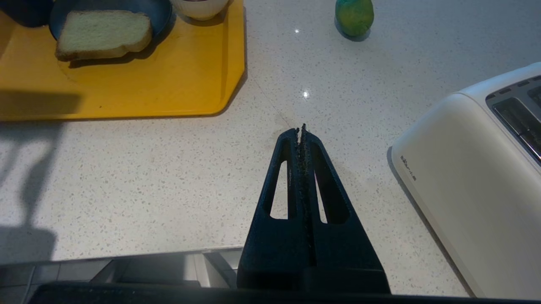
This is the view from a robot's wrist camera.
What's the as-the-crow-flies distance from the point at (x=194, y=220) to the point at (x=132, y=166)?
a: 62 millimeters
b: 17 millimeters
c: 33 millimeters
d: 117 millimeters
d
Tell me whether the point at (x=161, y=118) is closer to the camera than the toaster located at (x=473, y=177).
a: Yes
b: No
b
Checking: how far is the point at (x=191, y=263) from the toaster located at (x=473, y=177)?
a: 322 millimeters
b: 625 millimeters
a
